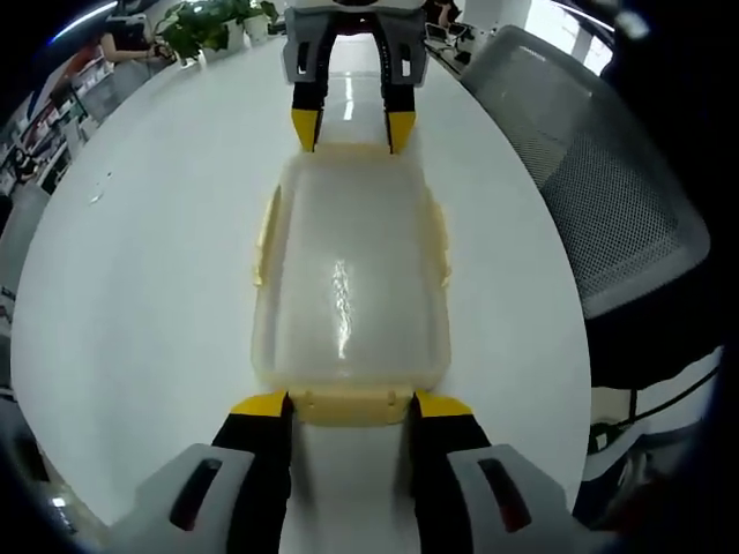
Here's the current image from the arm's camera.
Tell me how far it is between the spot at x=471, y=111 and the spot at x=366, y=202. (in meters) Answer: 0.242 m
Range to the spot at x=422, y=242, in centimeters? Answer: 16.0 cm
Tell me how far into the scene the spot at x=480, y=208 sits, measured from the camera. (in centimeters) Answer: 17.9 cm
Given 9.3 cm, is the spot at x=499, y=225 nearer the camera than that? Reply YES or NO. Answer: NO
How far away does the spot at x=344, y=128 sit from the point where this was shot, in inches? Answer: 8.4 in
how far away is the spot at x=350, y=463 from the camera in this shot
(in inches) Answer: 4.3 in
